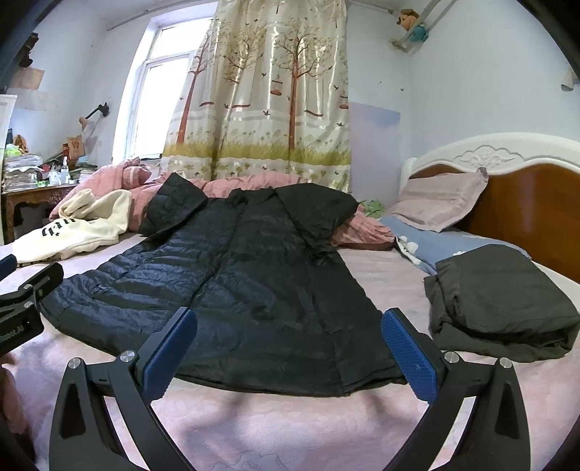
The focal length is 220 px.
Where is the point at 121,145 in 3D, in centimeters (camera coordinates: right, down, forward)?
(-139.3, -84.2, 134.1)

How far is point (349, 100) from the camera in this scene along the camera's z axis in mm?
1234

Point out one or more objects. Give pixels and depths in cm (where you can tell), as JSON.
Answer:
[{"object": "wooden headboard", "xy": [526, 196]}, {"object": "folded dark garment", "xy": [500, 301]}, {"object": "long black quilted coat", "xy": [232, 283], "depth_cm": 34.6}]

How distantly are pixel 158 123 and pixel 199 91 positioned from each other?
60.7cm

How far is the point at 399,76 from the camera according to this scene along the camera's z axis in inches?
45.87

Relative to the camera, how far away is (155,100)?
133.1 cm

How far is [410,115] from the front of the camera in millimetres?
1252

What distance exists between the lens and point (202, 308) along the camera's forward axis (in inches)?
10.70

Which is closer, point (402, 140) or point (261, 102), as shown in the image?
point (261, 102)

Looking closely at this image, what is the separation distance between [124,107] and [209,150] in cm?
108.8

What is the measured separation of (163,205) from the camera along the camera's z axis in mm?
595

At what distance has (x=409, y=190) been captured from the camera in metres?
1.108

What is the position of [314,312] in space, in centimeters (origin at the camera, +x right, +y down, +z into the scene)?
(3.5, 8.8, 28.4)

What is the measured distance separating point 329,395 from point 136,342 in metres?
0.200

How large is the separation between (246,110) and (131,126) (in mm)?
1135

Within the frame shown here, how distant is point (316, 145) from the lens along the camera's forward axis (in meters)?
1.224

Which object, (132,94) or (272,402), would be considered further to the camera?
(132,94)

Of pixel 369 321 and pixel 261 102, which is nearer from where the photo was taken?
pixel 369 321
